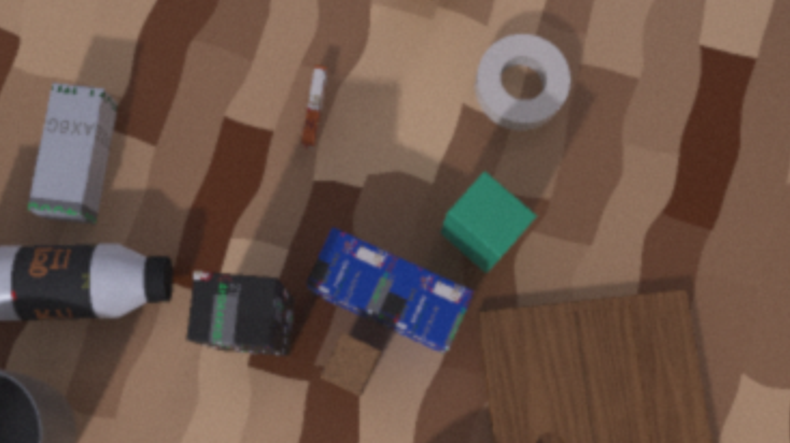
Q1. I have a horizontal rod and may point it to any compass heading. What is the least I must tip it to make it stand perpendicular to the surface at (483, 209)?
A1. 90 degrees

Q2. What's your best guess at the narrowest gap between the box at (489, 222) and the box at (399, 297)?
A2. 2.3 cm

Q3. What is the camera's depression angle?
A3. 80 degrees

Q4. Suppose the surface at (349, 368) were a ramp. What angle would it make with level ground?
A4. 0 degrees

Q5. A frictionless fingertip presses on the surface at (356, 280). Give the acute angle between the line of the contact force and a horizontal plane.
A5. 90 degrees

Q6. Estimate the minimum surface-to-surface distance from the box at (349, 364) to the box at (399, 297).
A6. 1.8 cm

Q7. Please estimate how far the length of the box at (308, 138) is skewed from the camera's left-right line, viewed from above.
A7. 81 degrees

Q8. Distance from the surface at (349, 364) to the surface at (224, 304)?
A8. 8.7 cm

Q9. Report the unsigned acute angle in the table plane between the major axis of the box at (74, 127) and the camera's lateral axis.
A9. 83 degrees

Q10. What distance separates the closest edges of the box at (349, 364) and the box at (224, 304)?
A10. 2.9 cm

